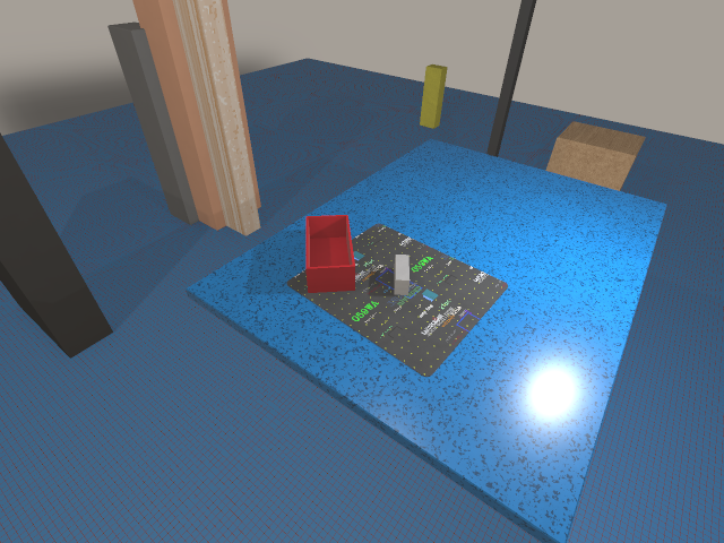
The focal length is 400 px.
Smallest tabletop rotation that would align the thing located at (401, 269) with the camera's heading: 3°
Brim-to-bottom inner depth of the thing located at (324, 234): 6 centimetres
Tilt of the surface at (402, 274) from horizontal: 2°
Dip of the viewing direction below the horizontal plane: 40°
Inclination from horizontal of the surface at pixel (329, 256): 0°
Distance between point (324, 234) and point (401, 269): 25 centimetres
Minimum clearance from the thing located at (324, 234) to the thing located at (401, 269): 9 centimetres
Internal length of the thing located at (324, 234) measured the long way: 20 centimetres
